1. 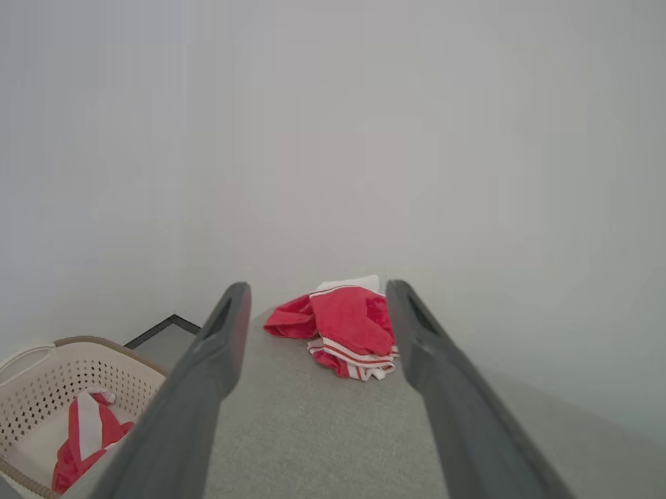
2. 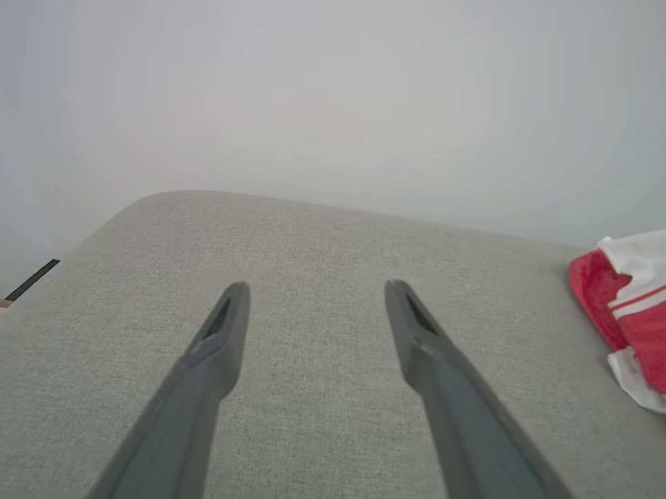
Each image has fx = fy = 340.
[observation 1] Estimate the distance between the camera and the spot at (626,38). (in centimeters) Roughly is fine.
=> About 43 centimeters
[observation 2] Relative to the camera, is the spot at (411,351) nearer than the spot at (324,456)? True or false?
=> True
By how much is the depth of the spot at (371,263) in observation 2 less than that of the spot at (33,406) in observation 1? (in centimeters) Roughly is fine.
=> 21 centimeters
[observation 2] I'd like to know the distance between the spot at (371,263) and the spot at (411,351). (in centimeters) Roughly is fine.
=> About 26 centimeters
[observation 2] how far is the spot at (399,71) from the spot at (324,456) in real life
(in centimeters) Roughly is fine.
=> About 50 centimeters
